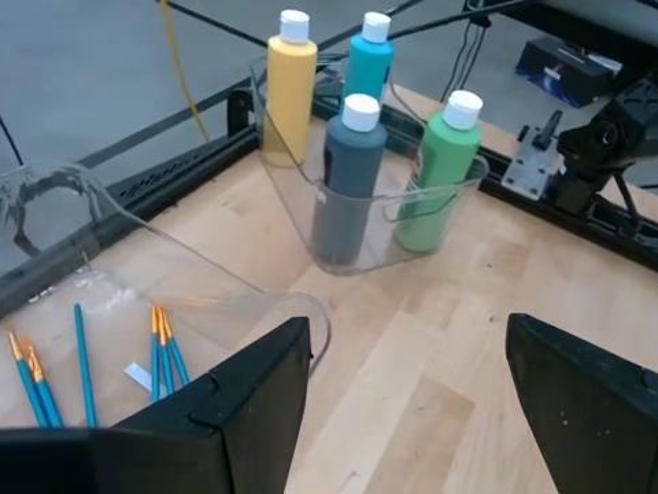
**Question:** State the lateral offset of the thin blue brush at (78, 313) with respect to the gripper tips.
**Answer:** left 9.3 inches

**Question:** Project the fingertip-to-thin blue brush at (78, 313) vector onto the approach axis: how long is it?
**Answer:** 8.3 inches

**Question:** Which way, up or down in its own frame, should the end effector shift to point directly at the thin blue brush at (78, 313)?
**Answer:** down

